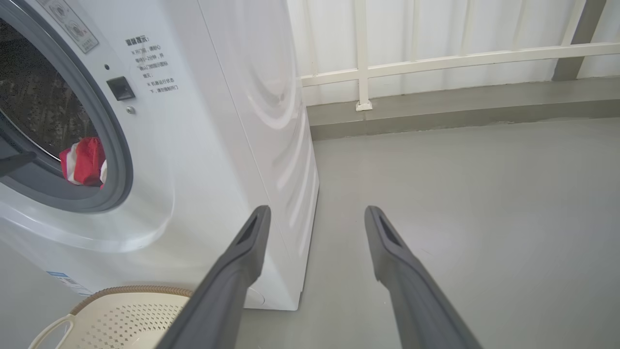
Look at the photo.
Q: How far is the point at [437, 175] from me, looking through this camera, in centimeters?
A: Looks like 73.2 centimeters.
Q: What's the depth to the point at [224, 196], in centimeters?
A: Somewhere near 27.4 centimeters.
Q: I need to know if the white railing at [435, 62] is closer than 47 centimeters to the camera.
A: No
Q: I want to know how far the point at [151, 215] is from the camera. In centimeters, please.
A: I'd say 34.0 centimeters.
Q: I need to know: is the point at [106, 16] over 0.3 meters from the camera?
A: No
